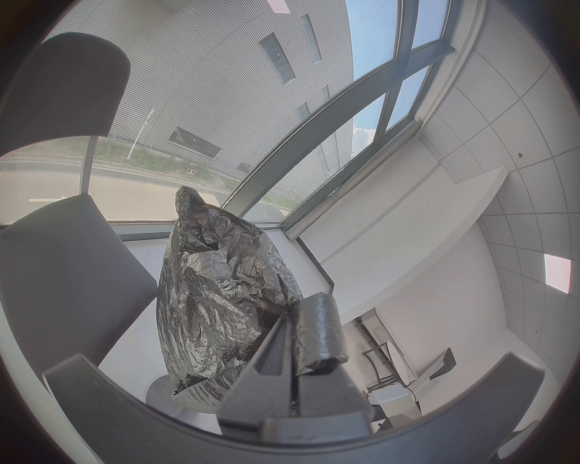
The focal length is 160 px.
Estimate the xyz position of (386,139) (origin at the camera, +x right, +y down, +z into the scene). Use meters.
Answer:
(1.462, -1.416, 1.919)

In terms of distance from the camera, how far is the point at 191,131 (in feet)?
1.731

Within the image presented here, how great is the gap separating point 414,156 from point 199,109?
3.098 metres

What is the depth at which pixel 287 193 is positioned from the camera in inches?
70.74

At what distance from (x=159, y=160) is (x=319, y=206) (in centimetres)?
216.4

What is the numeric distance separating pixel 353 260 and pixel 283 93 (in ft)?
8.215

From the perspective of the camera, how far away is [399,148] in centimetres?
215.4

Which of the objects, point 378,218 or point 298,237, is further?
point 298,237

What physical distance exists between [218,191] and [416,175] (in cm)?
292.5

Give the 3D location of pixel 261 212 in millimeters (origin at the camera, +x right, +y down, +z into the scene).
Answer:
(-328, -231, 1772)

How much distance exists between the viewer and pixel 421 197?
81.81 inches

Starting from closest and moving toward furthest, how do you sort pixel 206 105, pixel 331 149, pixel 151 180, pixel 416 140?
pixel 206 105
pixel 151 180
pixel 331 149
pixel 416 140

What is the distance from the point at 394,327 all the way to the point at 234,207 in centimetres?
285.0

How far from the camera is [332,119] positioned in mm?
849

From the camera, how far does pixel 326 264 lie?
2.738m

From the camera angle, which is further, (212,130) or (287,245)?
(287,245)

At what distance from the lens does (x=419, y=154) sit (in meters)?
2.049

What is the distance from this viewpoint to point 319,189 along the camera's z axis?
2.378 m

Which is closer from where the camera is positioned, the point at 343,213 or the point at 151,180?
the point at 151,180

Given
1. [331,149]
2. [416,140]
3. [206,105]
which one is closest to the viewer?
[206,105]

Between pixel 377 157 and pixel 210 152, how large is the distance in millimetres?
2265

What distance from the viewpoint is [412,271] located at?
4.070 ft

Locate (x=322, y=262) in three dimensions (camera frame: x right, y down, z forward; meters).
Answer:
(0.585, 0.531, 2.758)
